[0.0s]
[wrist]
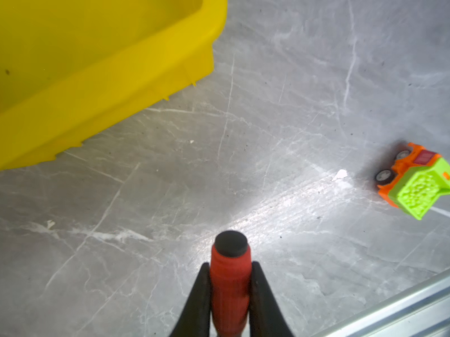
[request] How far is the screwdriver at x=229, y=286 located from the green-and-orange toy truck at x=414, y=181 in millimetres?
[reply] approximately 149 mm
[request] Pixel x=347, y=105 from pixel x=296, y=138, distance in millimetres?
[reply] approximately 48 mm
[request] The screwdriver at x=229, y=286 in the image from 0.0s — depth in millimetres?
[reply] approximately 80 mm
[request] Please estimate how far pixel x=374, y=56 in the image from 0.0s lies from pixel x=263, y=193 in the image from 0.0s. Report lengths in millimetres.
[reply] approximately 137 mm
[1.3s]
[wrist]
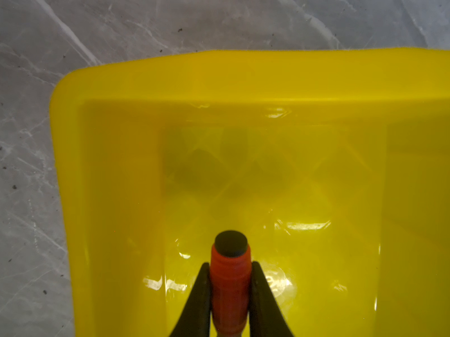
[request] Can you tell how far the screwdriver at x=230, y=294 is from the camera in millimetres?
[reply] approximately 73 mm
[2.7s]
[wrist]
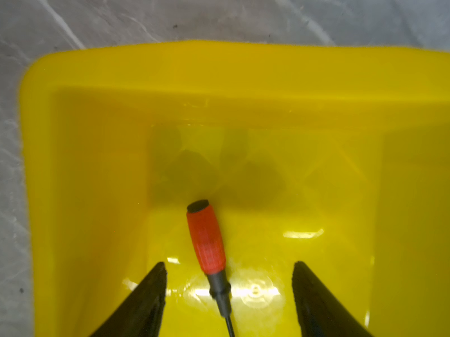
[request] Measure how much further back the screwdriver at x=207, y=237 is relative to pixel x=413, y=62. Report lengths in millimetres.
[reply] approximately 63 mm
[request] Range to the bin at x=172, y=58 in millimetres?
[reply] approximately 62 mm
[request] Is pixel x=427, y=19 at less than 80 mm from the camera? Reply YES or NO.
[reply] NO
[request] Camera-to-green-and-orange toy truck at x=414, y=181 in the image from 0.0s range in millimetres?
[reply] approximately 131 mm
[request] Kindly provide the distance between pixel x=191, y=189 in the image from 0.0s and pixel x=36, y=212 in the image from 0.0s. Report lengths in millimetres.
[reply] approximately 131 mm
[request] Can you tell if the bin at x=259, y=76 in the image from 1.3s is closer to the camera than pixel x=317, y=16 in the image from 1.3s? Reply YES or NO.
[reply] YES
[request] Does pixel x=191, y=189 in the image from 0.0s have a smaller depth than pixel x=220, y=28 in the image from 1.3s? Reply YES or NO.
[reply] NO
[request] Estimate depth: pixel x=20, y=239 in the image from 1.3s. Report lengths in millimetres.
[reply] approximately 161 mm
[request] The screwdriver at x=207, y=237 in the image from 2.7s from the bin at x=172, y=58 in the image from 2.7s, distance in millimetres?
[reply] approximately 95 mm
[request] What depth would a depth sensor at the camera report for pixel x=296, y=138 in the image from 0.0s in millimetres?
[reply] approximately 155 mm
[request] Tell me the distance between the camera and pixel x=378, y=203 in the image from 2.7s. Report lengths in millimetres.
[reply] approximately 129 mm
